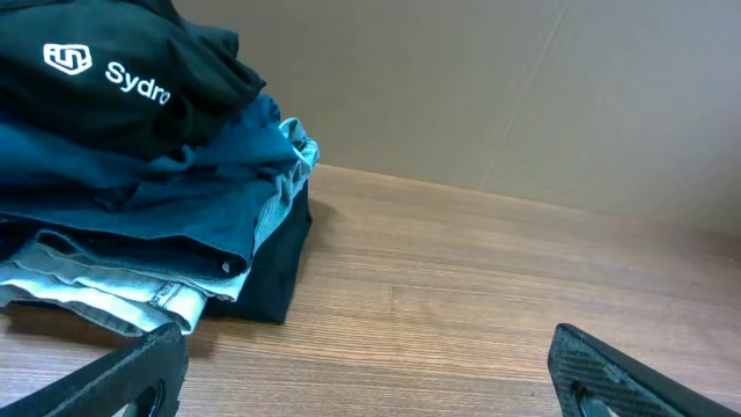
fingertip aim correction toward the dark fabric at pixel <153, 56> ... 136 millimetres to the left, then 56 millimetres up.
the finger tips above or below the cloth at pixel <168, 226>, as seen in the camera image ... Below.
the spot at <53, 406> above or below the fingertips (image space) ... Below.
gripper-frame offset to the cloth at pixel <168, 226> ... 137 millimetres to the left, then 50 millimetres down, then 152 millimetres forward.
